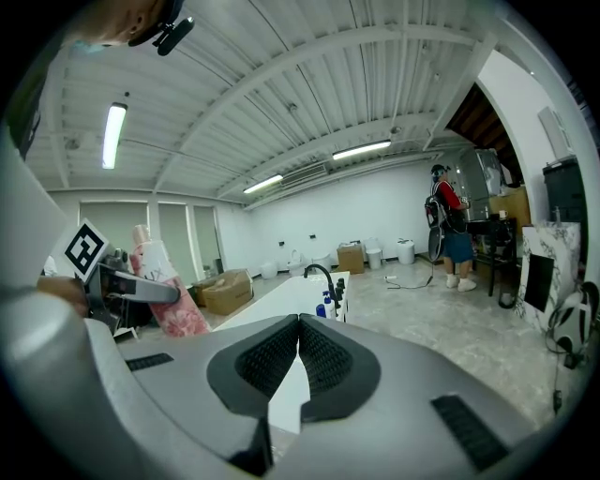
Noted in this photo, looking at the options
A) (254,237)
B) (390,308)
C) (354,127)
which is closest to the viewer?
(390,308)

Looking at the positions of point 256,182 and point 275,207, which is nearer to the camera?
point 256,182

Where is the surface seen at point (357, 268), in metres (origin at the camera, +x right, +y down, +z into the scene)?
(1.352, 0.656, 3.212)

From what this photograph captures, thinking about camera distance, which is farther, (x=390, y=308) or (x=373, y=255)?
(x=373, y=255)

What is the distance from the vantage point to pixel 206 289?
2333mm

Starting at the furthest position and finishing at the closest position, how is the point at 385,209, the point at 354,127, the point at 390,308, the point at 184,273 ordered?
the point at 385,209 → the point at 184,273 → the point at 354,127 → the point at 390,308

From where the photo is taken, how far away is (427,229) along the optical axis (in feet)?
10.365

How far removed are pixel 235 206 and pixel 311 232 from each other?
2.780 meters

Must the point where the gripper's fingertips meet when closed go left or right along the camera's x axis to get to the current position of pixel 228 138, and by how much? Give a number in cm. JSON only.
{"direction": "left", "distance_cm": 125.7}

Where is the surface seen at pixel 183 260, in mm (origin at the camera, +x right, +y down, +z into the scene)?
(-2961, 481, 2962)

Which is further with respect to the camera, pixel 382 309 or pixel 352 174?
pixel 352 174

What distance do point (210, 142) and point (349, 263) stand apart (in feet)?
12.488

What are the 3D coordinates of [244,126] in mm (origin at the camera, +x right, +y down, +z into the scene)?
(-917, -1865, 1837)

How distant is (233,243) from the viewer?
171.19 inches

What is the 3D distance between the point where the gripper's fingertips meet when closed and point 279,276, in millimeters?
4618

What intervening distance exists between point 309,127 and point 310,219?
101.94 inches

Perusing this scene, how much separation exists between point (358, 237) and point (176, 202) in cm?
503.6

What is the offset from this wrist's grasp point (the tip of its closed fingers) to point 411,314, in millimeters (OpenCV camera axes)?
(1268, 788, 1168)

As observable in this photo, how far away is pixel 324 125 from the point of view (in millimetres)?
2159

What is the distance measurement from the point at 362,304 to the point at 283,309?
1.180 metres

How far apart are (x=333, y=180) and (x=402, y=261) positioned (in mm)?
2960

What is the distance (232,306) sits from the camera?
2.344 metres

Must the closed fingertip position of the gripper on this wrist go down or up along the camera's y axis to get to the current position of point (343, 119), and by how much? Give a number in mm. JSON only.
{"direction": "up", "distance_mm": 2251}

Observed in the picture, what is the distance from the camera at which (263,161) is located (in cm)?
300.0

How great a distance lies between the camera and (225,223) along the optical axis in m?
4.190

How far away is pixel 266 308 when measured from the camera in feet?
3.770

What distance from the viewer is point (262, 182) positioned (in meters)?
3.264
